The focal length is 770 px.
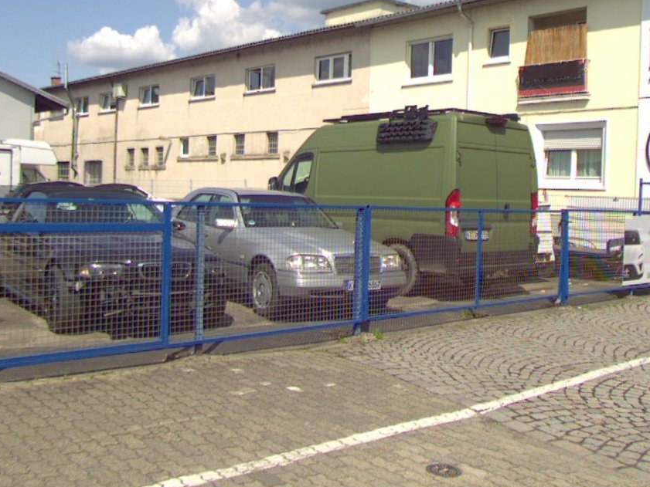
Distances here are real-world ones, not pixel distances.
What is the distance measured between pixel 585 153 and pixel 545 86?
6.91ft

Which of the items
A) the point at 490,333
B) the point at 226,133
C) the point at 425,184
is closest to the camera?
the point at 490,333

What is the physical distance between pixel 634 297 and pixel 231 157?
22.9 metres

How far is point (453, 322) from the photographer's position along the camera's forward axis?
8.72m

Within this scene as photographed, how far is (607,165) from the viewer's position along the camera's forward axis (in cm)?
2063

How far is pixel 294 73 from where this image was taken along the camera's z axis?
2942cm

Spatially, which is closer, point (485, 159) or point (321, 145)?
point (485, 159)

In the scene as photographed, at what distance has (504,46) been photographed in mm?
22807

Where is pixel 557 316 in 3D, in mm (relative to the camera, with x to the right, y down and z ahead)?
(2780, 833, 9472)

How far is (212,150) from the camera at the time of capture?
33654 mm

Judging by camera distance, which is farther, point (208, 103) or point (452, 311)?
point (208, 103)

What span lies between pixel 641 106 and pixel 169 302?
17064 millimetres

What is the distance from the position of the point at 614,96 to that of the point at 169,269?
17.3 metres

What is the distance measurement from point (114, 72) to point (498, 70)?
22609 millimetres

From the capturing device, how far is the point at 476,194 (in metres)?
10.5

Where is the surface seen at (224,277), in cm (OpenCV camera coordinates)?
(-104, 33, 786)

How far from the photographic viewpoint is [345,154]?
11761 millimetres

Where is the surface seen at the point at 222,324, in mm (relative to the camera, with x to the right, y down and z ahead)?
(-1085, 820, 8051)

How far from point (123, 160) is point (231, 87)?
9670 millimetres

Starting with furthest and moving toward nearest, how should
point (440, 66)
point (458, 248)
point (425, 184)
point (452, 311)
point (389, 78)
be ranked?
point (440, 66), point (389, 78), point (425, 184), point (452, 311), point (458, 248)

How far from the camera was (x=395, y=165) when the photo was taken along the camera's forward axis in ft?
36.0

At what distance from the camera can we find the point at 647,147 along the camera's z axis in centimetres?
1981

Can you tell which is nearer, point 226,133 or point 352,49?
point 352,49
